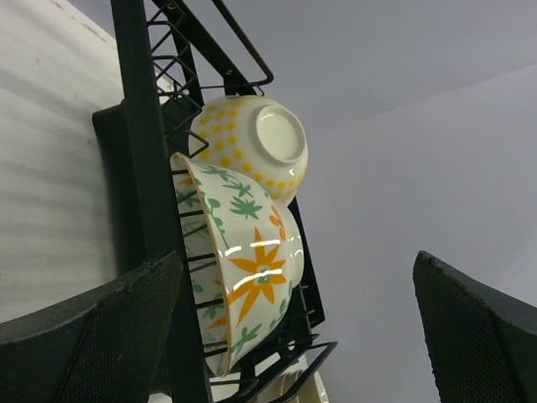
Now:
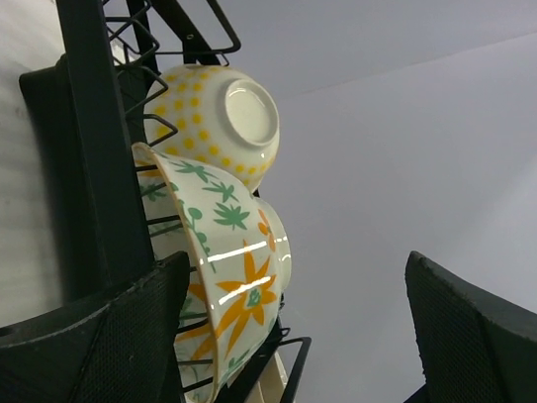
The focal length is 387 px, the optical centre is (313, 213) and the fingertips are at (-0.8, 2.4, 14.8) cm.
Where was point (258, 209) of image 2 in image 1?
[271, 205]
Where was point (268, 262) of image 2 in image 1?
[277, 248]
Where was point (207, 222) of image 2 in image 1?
[224, 210]
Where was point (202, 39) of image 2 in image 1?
[239, 73]
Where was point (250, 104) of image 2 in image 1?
[279, 126]
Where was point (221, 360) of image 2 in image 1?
[233, 327]
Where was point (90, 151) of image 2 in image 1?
[137, 161]
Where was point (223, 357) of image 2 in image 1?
[235, 325]
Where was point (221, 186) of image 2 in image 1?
[239, 185]
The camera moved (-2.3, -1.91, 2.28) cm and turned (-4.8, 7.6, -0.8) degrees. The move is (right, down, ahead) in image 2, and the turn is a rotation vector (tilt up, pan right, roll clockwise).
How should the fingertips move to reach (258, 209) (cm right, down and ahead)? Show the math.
Match in image 1: (271, 205)
Lens distortion: small
Corrected for the turn = (271, 205) rotated by (4.8, -7.6, 0.8) degrees = (218, 171)
Parallax in x = 218 - 258 = -40 px
Pixels from centre = 218 - 313 = -95 px
Depth = (focal length * move right - pixels from centre * move ahead) / parallax = (387 * (-2.3) - (-95) * 2.28) / (-40) = (-890.1 - (-216.6)) / (-40) = -673.5 / (-40) = 16.8 cm
Right of the camera = (x - centre x) * depth / focal length = (258 - 313) * 16.8 / 387 = -2.4 cm
Down from the camera = (y - centre y) * depth / focal length = (209 - 213) * 16.8 / 387 = -0.2 cm
From the fingertips = (right, down, depth) - fingertips = (-2.4, -0.2, 16.8) - (-0.8, 2.4, 14.8) = (-1.6, -2.6, 2.0) cm
Would the fingertips close on that exact spot? no
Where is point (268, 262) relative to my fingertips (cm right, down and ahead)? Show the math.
Match in image 1: (277, 248)
Lens distortion: small
Corrected for the turn = (277, 248) rotated by (4.8, -7.6, 0.8) degrees = (224, 215)
Parallax in y = 215 - 262 = -47 px
Pixels from centre = 215 - 213 = 2 px
Depth = (focal length * move down - pixels from centre * move ahead) / parallax = (387 * (-1.91) - 2 * 2.28) / (-47) = (-739.17 - 4.56) / (-47) = -743.73 / (-47) = 15.8 cm
Right of the camera = (x - centre x) * depth / focal length = (268 - 313) * 15.8 / 387 = -1.8 cm
Down from the camera = (y - centre y) * depth / focal length = (262 - 213) * 15.8 / 387 = 2.0 cm
From the fingertips = (right, down, depth) - fingertips = (-1.8, 2.0, 15.8) - (-0.8, 2.4, 14.8) = (-1.0, -0.4, 1.0) cm
Would the fingertips close on that exact spot? maybe
